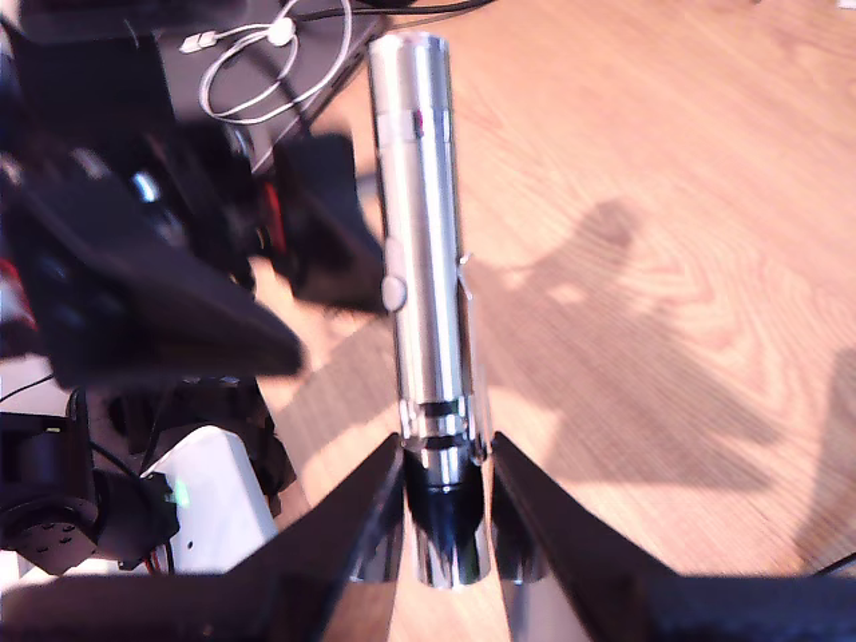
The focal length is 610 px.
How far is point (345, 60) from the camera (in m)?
0.571
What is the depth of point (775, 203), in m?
0.365
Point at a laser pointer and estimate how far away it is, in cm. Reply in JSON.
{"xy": [421, 254], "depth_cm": 11.5}
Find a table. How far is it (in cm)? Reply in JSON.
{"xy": [668, 201], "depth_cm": 39.6}
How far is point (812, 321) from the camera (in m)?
0.333
